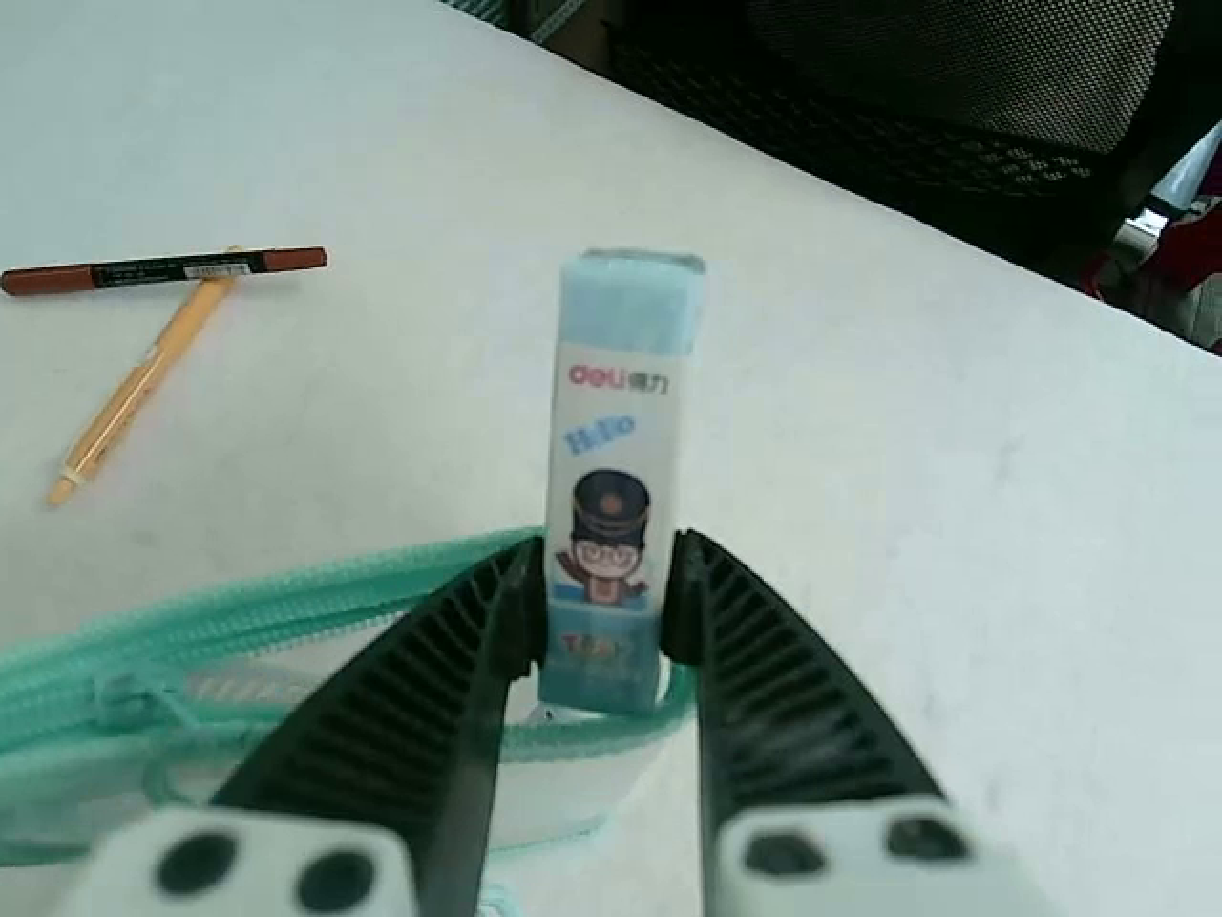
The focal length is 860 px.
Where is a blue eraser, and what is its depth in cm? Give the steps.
Pixel: (621, 461)
Edge pixels: (548, 477), (674, 486)
Size in pixels = sqrt((674 - 548)**2 + (486 - 477)**2) = 126 px
True size ~ 2.0 cm
Depth = focal length * true size / size in pixels = 860 * 2.0 / 126 = 13.7 cm
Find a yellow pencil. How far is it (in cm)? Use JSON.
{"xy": [144, 383], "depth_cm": 34.2}
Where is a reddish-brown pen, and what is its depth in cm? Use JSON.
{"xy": [163, 268], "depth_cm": 35.6}
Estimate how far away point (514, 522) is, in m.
0.340
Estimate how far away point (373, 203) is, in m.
0.400
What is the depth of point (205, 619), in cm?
15.9
